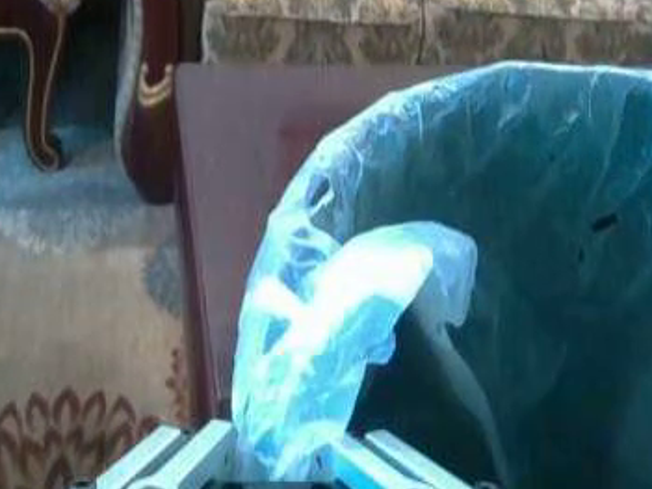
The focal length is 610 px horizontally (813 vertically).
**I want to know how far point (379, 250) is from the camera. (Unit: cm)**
Point (379, 250) sits about 16.8 centimetres away.

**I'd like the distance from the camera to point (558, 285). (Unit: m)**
Maybe 0.268 metres.

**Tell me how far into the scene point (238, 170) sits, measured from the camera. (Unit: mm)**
Approximately 794 millimetres.

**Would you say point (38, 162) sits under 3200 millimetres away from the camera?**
Yes

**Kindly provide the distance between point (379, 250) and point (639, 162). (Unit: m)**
Straight line: 0.133 metres.

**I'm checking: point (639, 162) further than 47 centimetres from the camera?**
No

